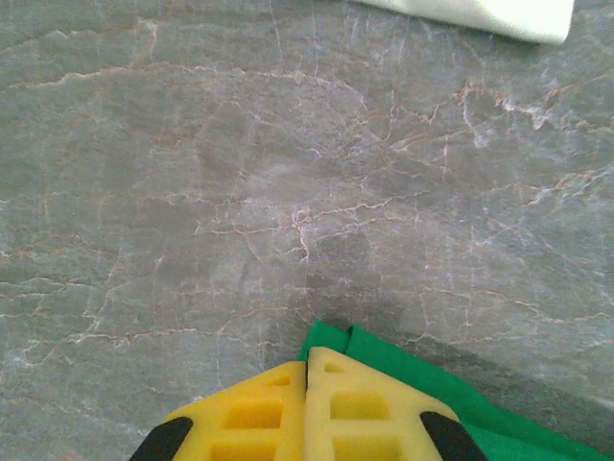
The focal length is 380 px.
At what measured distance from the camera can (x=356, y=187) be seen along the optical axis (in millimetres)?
159

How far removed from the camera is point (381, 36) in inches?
6.43

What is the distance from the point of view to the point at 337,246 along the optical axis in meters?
0.16

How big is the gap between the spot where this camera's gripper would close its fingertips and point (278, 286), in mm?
67

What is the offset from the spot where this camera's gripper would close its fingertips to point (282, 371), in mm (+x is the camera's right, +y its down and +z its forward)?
(-6, -4, -10)

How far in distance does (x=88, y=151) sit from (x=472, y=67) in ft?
0.57

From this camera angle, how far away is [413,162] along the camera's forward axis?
158 mm

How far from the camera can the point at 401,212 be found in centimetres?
15.7

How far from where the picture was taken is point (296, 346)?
6.15 inches

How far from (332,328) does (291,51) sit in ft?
0.40

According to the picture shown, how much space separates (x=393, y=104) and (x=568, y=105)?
0.07m

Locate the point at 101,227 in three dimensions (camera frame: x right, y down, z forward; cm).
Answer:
(-9.0, -0.2, 16.7)

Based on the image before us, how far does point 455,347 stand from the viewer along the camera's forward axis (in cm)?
15.1

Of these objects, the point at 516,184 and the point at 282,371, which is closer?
the point at 282,371

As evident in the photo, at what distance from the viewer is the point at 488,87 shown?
0.518 feet

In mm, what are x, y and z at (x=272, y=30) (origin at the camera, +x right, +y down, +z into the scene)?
(-13, -90, 167)

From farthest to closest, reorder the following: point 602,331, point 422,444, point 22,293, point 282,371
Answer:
point 22,293 > point 602,331 > point 282,371 > point 422,444

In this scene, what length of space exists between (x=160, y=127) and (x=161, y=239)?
50 mm

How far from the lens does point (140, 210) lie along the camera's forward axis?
0.17 meters

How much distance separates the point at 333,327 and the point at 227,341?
4.5 centimetres

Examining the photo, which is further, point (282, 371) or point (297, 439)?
point (282, 371)

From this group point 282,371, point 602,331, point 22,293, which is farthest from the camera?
point 22,293

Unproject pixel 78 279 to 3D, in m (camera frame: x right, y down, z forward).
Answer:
(-0.099, 0.022, 0.166)

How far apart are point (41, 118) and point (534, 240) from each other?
0.733 ft

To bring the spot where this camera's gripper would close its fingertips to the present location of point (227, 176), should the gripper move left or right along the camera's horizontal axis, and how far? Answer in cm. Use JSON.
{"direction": "left", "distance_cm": 3.4}

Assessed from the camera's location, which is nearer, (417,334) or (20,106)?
(417,334)

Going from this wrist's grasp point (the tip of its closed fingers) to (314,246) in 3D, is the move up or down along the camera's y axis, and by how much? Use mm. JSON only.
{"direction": "up", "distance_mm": 28}
